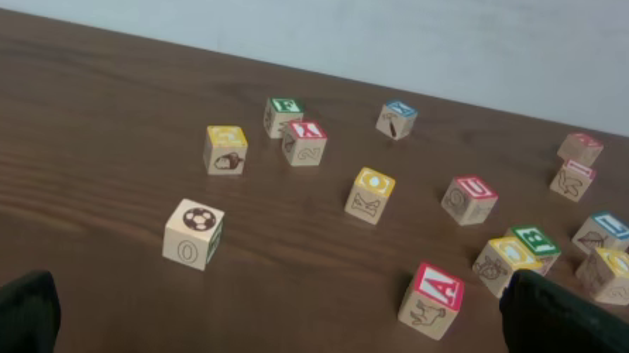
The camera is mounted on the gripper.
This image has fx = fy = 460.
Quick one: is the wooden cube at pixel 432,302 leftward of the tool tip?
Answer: Nope
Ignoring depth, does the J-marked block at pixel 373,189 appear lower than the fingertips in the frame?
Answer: Nope
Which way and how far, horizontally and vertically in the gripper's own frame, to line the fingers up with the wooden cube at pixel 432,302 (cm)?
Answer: right 9.7, down 14.6
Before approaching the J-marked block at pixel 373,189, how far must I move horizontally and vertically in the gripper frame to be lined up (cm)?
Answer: right 7.7, down 12.9
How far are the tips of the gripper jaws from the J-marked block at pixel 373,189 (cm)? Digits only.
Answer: 28.4
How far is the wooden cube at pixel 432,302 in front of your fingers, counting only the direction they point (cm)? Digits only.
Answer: 13.8
